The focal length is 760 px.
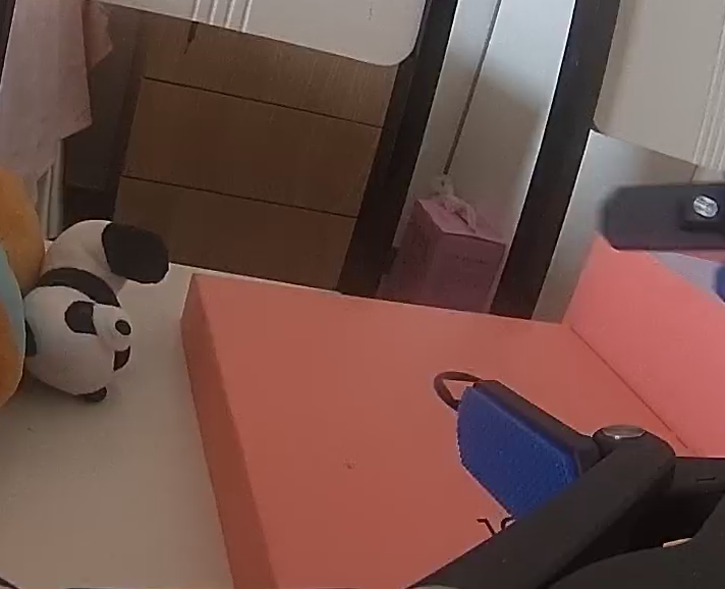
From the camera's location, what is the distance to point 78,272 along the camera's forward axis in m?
0.379

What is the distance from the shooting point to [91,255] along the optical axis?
38.7 centimetres

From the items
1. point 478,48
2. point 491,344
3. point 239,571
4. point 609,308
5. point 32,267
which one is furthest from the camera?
point 478,48

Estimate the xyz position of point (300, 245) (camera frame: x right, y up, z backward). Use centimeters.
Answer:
(-9.2, 7.4, -113.6)

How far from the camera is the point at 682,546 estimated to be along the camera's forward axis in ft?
0.244

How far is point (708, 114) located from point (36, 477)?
0.607 meters

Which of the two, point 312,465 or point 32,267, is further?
point 32,267

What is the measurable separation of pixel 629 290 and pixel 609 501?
0.494 m

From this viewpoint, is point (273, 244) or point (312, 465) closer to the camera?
point (312, 465)

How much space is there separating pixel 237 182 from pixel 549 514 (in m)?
1.010

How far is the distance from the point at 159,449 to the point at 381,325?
179 millimetres

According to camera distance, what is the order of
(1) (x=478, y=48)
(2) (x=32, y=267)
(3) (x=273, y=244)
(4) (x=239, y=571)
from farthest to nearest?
(1) (x=478, y=48), (3) (x=273, y=244), (2) (x=32, y=267), (4) (x=239, y=571)

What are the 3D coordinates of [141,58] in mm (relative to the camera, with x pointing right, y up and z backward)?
(-294, 316, -959)

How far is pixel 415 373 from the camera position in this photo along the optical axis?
450mm

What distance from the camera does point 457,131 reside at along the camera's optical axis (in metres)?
1.580

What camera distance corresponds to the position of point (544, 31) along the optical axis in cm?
130.5

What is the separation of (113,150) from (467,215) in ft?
2.095

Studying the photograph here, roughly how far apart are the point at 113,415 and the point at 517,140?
1.122 metres

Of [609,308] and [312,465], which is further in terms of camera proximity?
[609,308]

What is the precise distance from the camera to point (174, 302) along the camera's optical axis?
50.6 centimetres

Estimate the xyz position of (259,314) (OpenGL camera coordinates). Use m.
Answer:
(-0.062, -0.012, -0.455)

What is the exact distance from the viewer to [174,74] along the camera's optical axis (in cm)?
95.4

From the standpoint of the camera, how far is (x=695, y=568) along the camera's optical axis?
7.1 centimetres
